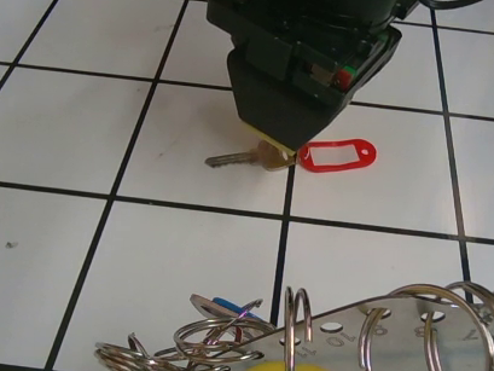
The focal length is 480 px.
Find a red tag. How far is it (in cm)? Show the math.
Pixel: (353, 154)
Opposite edges: (298, 158), (375, 153)
Size in pixels = √((375 - 298)² + (158 - 153)²) = 77 px
Real size ≈ 5.0 cm
Distance from the camera = focal length · real size / size in pixels = 480 · 5.0 / 77 = 31.2 cm
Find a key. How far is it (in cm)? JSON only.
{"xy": [265, 156], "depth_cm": 29.4}
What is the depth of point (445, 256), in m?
0.263
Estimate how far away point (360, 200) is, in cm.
28.1
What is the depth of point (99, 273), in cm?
24.5
